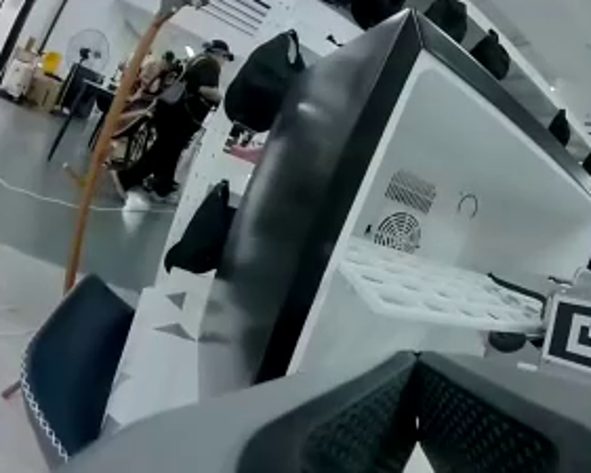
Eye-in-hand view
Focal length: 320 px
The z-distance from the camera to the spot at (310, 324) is 22.6 centimeters.
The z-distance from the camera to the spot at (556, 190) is 29.7 centimeters.
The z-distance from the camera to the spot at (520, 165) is 28.2 centimeters.
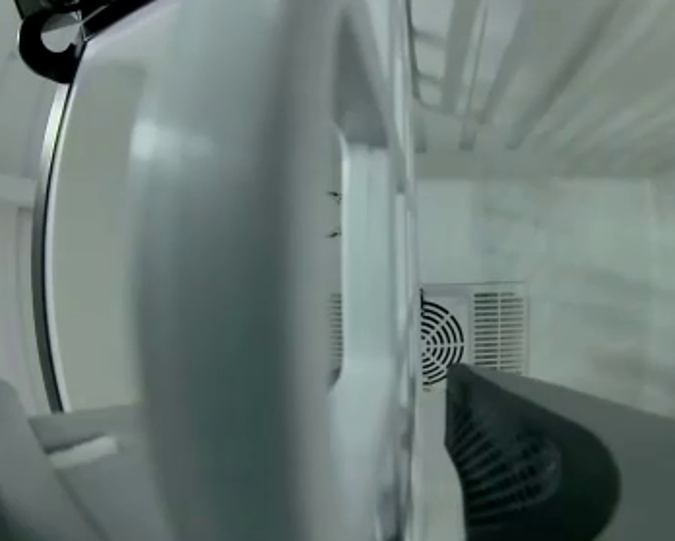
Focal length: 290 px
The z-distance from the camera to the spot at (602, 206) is 20.1 centimeters.
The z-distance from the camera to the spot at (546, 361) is 23.4 centimeters.
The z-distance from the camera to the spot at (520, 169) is 22.5 centimeters.
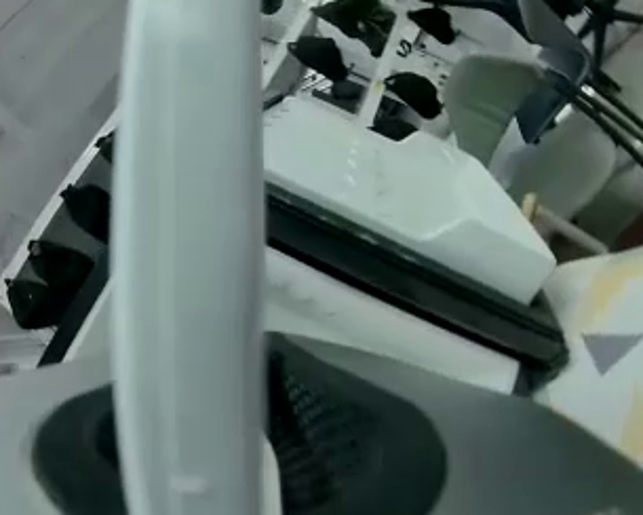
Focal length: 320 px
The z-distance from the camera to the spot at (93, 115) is 169.3 centimeters.
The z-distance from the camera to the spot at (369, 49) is 135.5 centimeters.
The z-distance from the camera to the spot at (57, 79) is 136.0 centimeters.
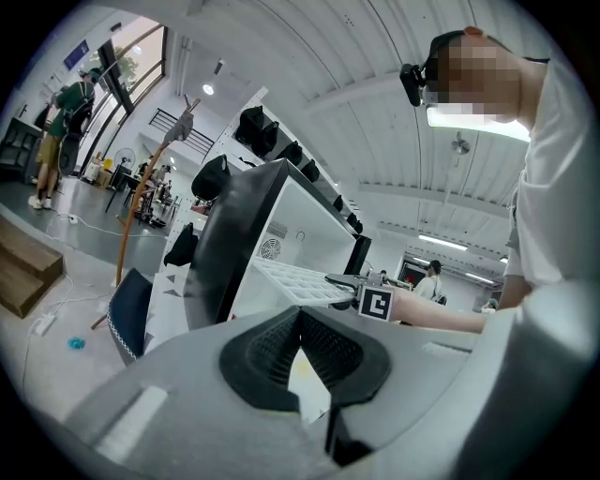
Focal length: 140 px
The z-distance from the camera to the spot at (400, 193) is 228.7 centimeters.
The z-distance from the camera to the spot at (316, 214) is 36.6 centimeters.
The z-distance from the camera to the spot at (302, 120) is 168.0 centimeters.
